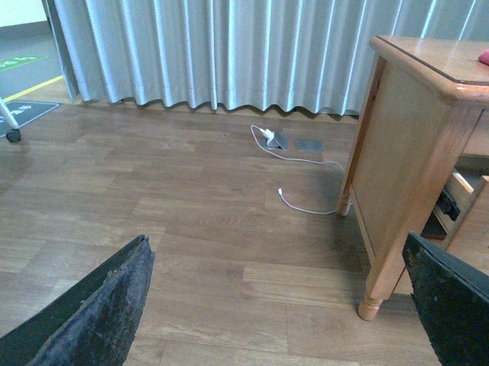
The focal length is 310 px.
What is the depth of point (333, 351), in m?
0.616
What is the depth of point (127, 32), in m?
1.471
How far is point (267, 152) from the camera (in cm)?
134.9
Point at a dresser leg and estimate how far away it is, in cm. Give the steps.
Position in the image: (369, 306)
Opposite edges: (360, 304), (377, 311)
Span in pixels = √((377 − 360)² + (311 − 304)²) = 18 px
Real span ≈ 3.8 cm
Depth = focal length × real span ÷ span in pixels = 310 × 3.8 ÷ 18 = 65.4 cm
